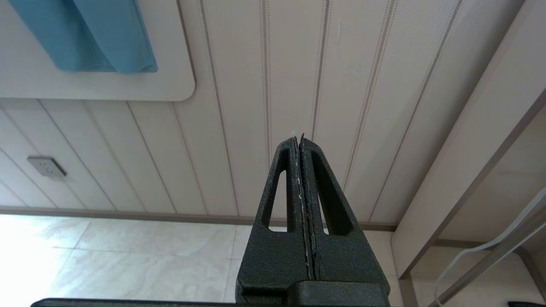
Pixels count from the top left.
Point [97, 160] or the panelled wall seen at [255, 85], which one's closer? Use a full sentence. Between the panelled wall seen at [255, 85] and point [97, 160], the one that comes first in depth is the panelled wall seen at [255, 85].
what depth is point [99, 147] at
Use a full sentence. The picture puts point [99, 147] at a depth of 77.9 cm.
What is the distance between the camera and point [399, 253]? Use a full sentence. The distance between the lens and point [399, 253] is 90.7 cm.
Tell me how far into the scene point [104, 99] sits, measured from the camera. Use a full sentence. The camera depth at point [104, 99] is 62.0 cm.
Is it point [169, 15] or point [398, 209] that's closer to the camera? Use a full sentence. Depth-wise, of point [169, 15] and point [398, 209], the nearer is point [169, 15].
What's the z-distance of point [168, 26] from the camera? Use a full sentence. The depth of point [168, 26] is 48.6 cm.
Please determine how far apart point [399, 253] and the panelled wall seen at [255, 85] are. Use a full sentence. As the crow flies, point [399, 253] to the panelled wall seen at [255, 85] is 73.1 cm.
